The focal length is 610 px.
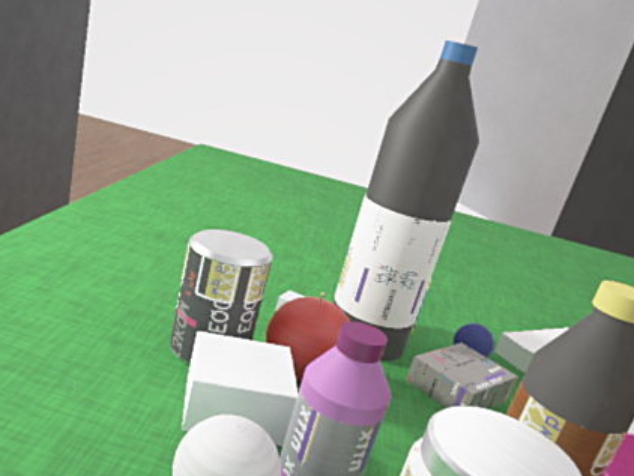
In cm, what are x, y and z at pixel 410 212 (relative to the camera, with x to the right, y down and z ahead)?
(8.6, -2.3, 58.1)

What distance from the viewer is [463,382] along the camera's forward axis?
0.57 m

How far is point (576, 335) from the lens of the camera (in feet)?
1.25

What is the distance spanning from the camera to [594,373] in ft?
1.20

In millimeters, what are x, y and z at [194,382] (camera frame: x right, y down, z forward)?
(-88, 104, 425)

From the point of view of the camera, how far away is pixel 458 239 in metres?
1.19

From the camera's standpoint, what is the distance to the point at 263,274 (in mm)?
512

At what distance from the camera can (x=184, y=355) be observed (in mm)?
520

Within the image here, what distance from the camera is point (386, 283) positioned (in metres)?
0.60

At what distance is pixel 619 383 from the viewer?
14.34 inches

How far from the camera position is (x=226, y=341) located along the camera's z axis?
489mm

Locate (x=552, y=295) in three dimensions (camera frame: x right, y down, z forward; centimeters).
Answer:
(37.0, 9.2, 100.5)
